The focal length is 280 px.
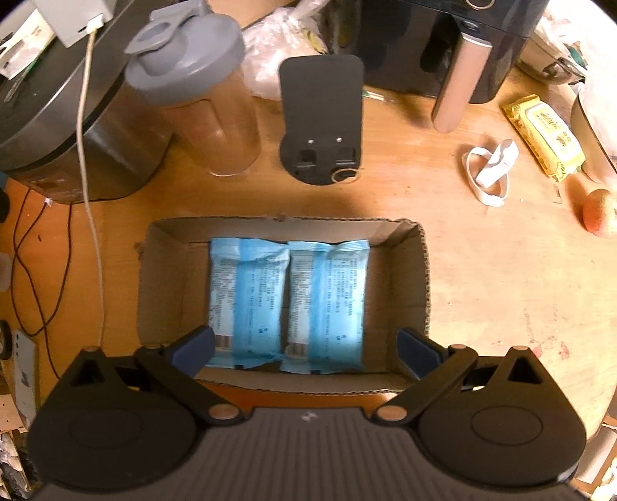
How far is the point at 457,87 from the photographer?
220 mm

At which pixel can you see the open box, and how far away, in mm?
[408,269], 239 mm

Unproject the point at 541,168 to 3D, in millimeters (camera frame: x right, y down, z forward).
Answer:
(354, -137, 304)

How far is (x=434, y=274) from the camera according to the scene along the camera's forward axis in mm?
283

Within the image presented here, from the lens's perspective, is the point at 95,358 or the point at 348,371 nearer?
the point at 95,358

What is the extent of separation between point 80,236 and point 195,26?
322 millimetres

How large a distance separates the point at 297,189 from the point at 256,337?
16.2 centimetres

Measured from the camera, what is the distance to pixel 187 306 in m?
0.280

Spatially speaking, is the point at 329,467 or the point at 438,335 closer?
the point at 329,467

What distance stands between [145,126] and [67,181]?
0.101 m

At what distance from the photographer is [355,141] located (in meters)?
0.242

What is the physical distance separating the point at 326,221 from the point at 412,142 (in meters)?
0.185

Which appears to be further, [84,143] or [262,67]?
[262,67]

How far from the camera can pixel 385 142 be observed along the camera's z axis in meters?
0.314

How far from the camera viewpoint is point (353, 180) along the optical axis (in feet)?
0.988

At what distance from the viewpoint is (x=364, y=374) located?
0.249 meters

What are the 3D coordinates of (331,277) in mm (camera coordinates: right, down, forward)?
(22, 16, 256)

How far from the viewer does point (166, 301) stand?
0.831ft
